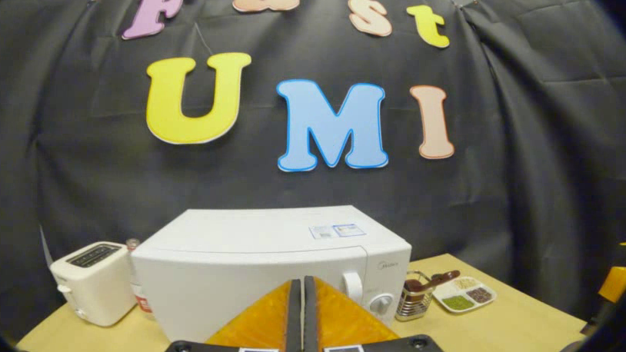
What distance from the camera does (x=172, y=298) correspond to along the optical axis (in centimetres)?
28.9

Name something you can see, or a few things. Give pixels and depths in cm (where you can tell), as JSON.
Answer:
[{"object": "small metal holder", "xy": [416, 297], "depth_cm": 43.5}, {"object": "white toaster", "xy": [95, 282]}, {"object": "wooden table", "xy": [496, 341]}, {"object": "white microwave oven", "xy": [272, 264], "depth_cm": 30.9}]

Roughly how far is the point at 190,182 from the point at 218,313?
0.464 meters

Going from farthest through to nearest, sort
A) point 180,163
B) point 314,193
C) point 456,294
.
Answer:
point 314,193
point 180,163
point 456,294

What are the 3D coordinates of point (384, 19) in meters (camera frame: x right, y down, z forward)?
(0.319, -0.740, 0.806)

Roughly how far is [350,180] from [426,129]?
1.240 feet

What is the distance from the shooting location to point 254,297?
1.019ft

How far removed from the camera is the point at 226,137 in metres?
0.675

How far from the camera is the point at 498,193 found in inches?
33.83

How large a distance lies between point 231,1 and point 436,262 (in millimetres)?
1305

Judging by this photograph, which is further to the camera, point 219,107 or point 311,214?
point 219,107

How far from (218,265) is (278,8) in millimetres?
942

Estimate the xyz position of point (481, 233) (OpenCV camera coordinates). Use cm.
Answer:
(71.8, 27.7, 83.8)

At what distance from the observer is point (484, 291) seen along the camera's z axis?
18.85 inches

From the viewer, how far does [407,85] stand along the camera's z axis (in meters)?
0.831

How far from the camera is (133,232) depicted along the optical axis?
0.607 meters

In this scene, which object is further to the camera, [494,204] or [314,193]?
[494,204]

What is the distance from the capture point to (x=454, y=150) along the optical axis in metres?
0.852
